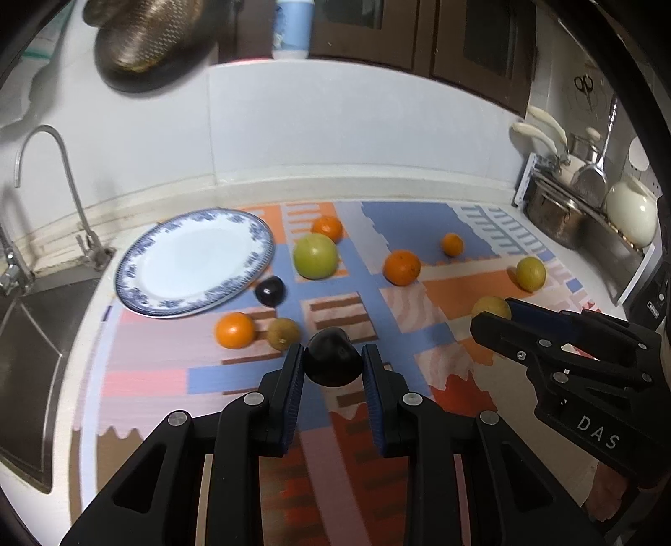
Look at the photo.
Q: In this picture, how far from the camera is the spot at (438, 208) (millimeters)?
A: 446 mm
Q: In this picture, how far from the camera is the spot at (212, 297) (millimeters)?
A: 234 mm
Q: In this picture, how far from the camera is the spot at (498, 374) (millimeters)?
A: 200 mm
Q: In this picture, how far from the camera is the spot at (477, 140) (millimeters)?
A: 427 mm
Q: In this picture, how far from the camera is the spot at (242, 161) (millimeters)?
A: 364 mm
Q: In this picture, how far from the camera is the spot at (166, 158) (millimeters)?
A: 314 mm
Q: Where along the depth axis is the spot at (237, 298), counting from the camera (millimeters)?
A: 251 mm
Q: Could you tell me how far apart the spot at (438, 208) and the spot at (477, 140) really are (millimeters)?
A: 200 mm
